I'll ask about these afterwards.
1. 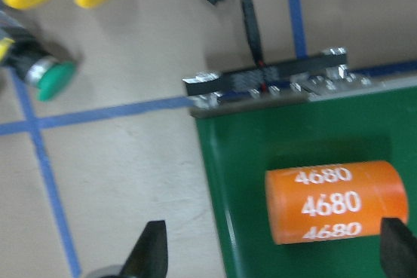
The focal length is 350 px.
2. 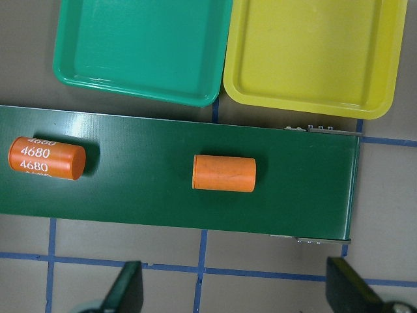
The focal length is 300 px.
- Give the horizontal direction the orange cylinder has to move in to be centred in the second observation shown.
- Right.
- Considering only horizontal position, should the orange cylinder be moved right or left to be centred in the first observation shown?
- Left.
